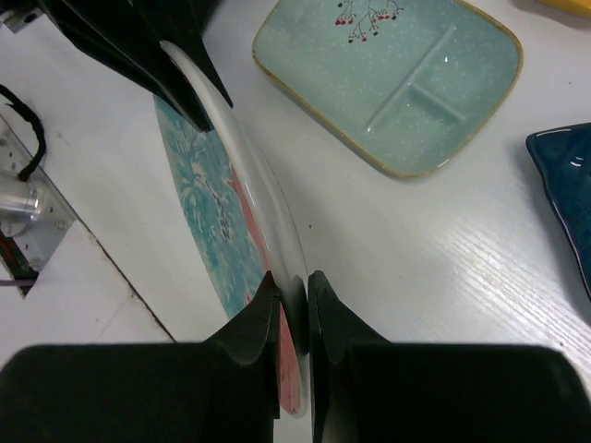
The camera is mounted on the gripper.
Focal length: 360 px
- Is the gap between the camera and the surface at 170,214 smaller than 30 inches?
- yes
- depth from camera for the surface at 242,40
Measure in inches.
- about 14.8 inches
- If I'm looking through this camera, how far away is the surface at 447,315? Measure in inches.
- about 11.0 inches
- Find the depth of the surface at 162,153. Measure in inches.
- about 15.7 inches
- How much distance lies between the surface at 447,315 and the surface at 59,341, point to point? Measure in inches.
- about 16.6 inches
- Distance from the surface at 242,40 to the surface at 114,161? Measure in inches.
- about 8.0 inches
